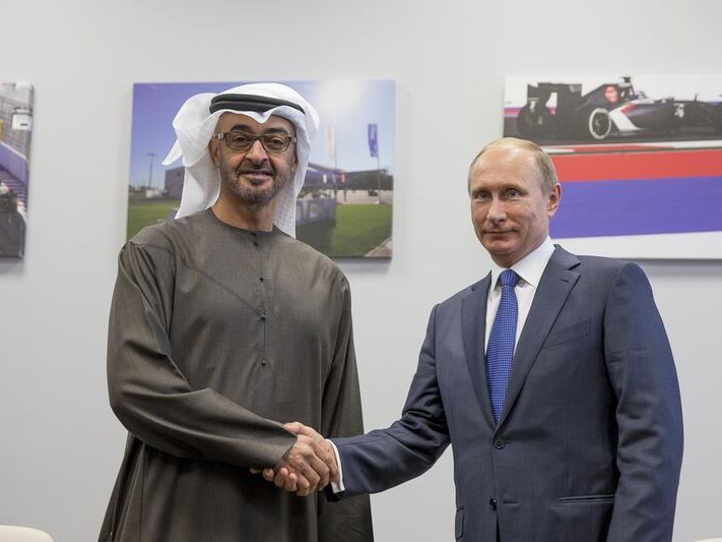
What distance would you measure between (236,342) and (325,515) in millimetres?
528

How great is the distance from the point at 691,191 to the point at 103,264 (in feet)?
7.63

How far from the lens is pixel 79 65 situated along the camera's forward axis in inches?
153

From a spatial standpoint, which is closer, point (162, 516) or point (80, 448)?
point (162, 516)

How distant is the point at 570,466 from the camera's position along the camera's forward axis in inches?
80.1

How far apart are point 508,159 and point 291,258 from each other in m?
0.66

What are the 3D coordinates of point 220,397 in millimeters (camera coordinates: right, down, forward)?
(-334, 301, 2216)

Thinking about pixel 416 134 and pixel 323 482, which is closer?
pixel 323 482

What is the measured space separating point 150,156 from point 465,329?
1.92 metres

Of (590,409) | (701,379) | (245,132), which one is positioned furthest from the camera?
(701,379)

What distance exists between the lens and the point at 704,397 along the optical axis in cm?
342

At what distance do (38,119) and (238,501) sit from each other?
89.4 inches

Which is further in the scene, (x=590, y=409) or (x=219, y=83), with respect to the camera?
(x=219, y=83)

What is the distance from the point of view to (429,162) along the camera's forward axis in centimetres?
364

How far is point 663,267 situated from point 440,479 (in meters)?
1.16

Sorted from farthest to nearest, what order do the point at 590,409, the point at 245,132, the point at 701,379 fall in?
1. the point at 701,379
2. the point at 245,132
3. the point at 590,409

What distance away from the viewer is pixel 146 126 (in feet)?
12.4

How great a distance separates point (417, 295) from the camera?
11.8 feet

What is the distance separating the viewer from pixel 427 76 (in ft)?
12.1

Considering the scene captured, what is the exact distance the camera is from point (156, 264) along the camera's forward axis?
2360mm

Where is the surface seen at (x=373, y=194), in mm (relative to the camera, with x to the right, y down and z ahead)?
(48, -297, 3611)

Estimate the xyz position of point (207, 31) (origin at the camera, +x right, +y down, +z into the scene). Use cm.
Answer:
(-63, -99, 384)

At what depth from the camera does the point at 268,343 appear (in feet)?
7.73
